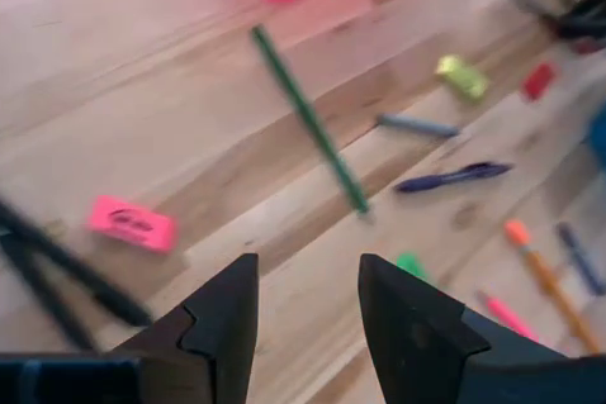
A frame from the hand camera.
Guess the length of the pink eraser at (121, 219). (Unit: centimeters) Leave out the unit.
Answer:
5.1
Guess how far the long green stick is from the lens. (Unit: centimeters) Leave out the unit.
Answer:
31.2
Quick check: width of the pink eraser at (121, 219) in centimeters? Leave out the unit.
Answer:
2.1
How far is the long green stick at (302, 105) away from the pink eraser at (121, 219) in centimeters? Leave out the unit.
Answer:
15.5
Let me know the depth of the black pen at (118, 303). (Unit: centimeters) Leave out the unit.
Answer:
24.0
